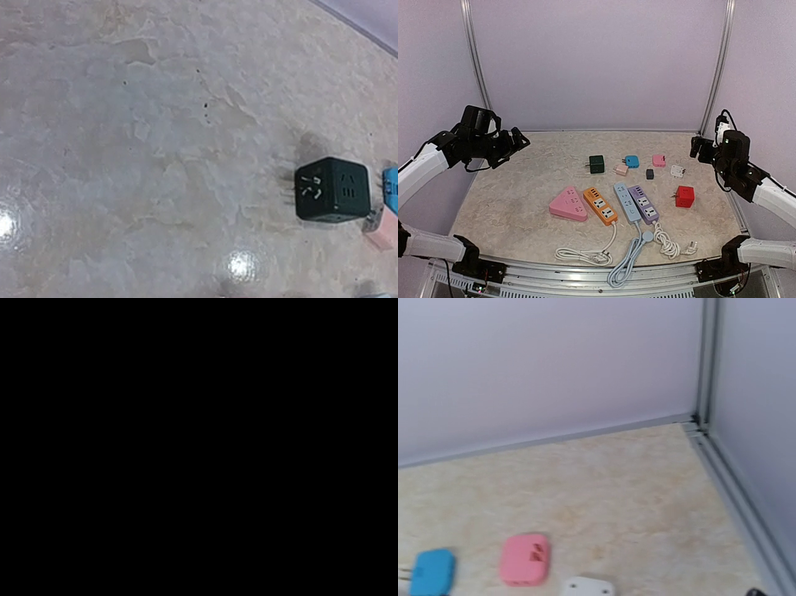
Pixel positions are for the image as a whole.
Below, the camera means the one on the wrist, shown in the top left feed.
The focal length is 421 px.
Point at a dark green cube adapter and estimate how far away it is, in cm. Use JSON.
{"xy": [333, 189], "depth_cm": 38.9}
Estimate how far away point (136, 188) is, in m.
0.344
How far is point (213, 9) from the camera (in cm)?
43.9
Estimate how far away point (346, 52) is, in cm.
55.2
